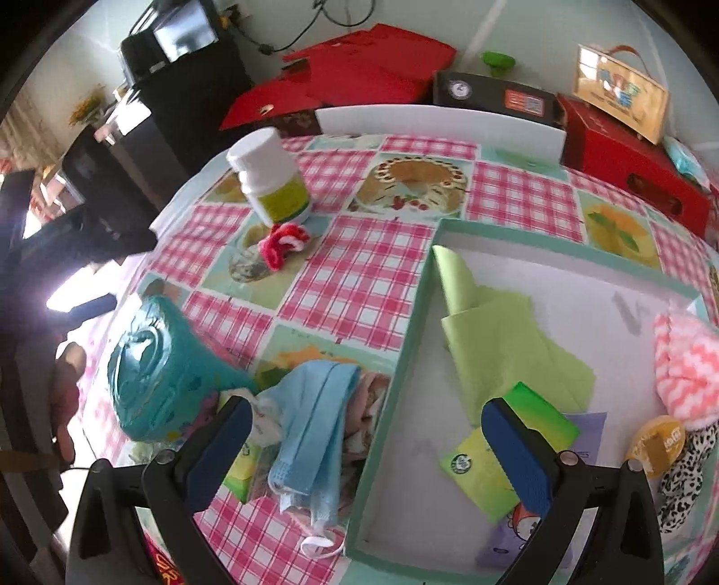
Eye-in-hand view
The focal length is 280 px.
Which has the larger distance to the camera, pixel [326, 192] or pixel [218, 307]?
Answer:
pixel [326, 192]
Could you work out the distance between pixel [447, 260] and pixel [513, 296]?
Answer:
5.3 cm
Estimate the distance from the camera to pixel [328, 268].
Answer:
23.1 cm
I'd like the distance from the camera to pixel [513, 296].
Answer:
16.7 cm
What's the distance to pixel [447, 260] from the camera position?
Answer:
16.7 cm
